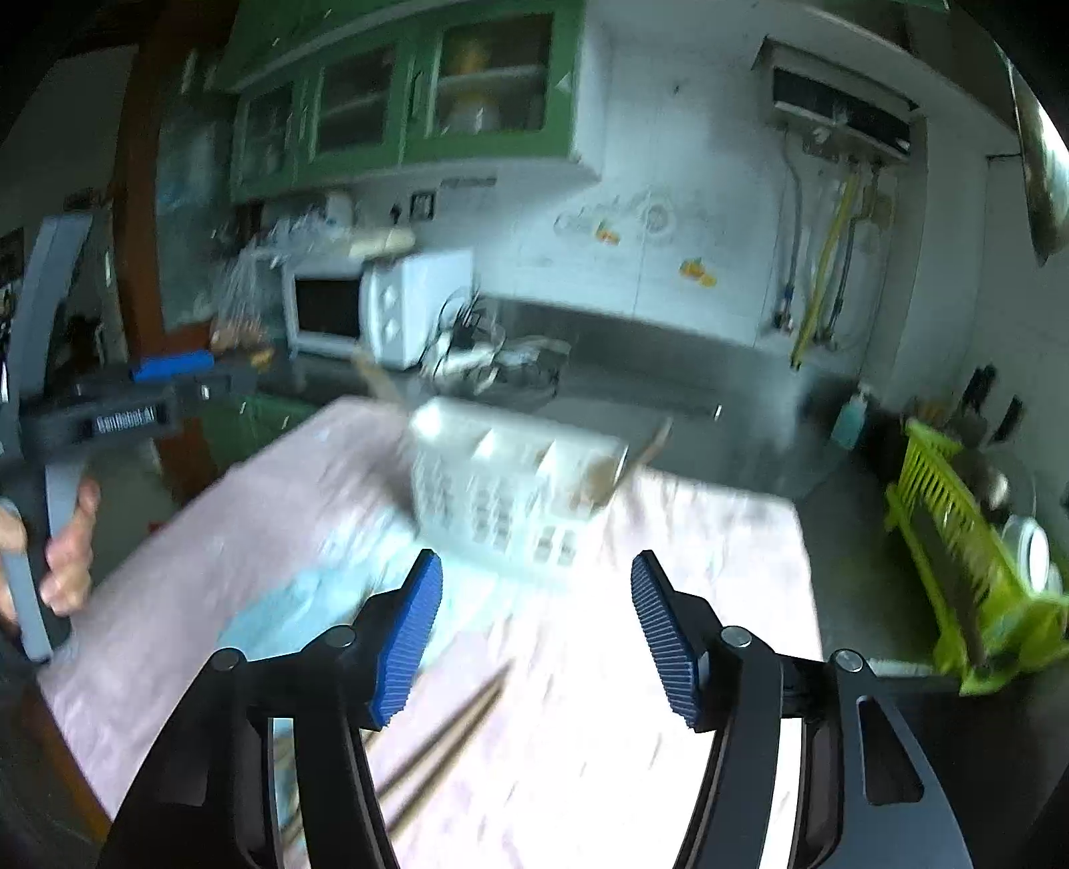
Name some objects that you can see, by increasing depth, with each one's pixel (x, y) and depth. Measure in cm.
white plastic basket: [514, 493]; 34.3 cm
light blue cloth: [353, 565]; 39.5 cm
soap dispenser bottle: [847, 430]; 75.6 cm
white microwave oven: [394, 308]; 80.7 cm
clear plastic bag: [311, 234]; 81.2 cm
yellow hose: [811, 318]; 81.5 cm
clear plastic bag: [238, 323]; 96.0 cm
green cabinet: [234, 430]; 96.5 cm

